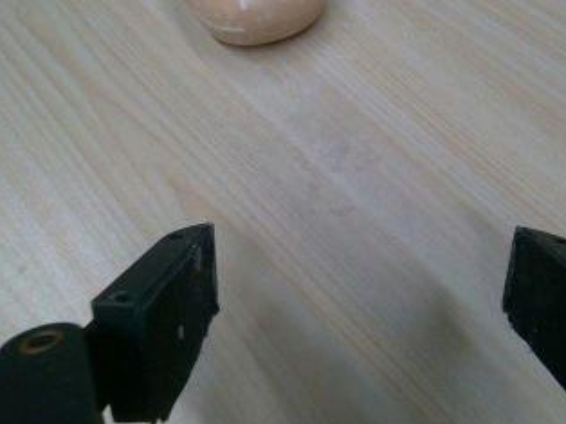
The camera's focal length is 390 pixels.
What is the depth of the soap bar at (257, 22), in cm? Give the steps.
True size ≈ 3.9 cm
Endpoints: (202, 22), (312, 22)
Apparent size = 312 - 202 = 110 px
Depth = focal length * true size / apparent size = 390 * 3.9 / 110 = 13.8 cm
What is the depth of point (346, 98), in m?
0.143
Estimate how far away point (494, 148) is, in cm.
13.7
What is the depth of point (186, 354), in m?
0.076
